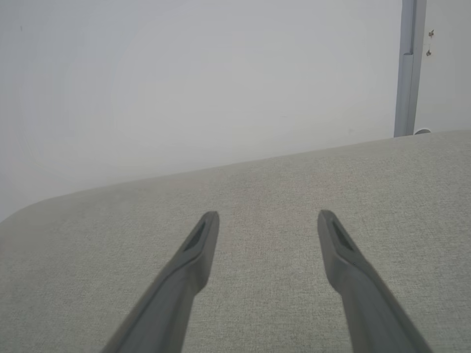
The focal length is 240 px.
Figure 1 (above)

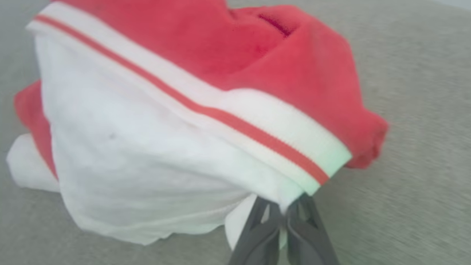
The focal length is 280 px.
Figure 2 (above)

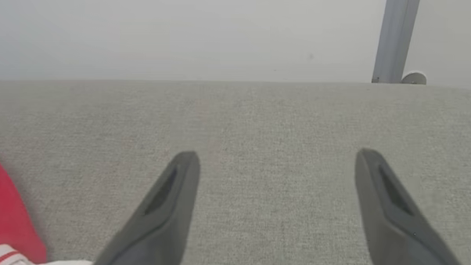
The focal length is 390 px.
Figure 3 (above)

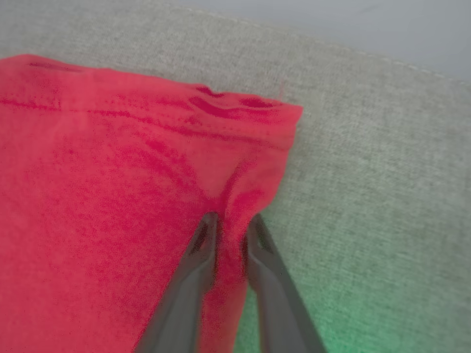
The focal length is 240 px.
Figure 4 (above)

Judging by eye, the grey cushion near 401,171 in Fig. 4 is 118 mm from the camera.
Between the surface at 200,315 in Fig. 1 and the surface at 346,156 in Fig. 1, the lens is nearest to the surface at 200,315 in Fig. 1.
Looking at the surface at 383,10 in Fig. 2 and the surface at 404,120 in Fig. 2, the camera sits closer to the surface at 404,120 in Fig. 2.
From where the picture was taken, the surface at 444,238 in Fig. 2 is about 138 mm away.
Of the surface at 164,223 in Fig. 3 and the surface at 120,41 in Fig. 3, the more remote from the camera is the surface at 120,41 in Fig. 3.
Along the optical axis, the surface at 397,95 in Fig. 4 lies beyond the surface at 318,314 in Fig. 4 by 24 mm.
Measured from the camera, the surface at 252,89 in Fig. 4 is 132 mm away.
